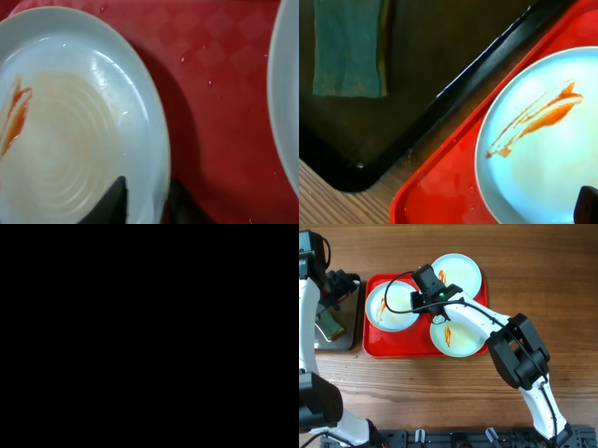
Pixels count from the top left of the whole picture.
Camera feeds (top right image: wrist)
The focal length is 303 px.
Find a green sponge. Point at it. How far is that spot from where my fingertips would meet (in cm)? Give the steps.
Where the fingertips would meet: pixel (423, 204), depth ≈ 9.5 cm
Green sponge: pixel (349, 35), depth ≈ 23.6 cm
Forward = object depth - fingertip depth = 23.6 - 9.5 = 14.1 cm
Right of the fingertips ≈ -5.9 cm
Down from the fingertips ≈ -8.2 cm
Total distance = √(forward² + right² + down²) = √(14.1² + (-5.9)² + (-8.2)²) = 17.3 cm
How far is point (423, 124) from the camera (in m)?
0.265
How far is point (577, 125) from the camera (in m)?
0.274
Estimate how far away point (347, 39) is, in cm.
23.6
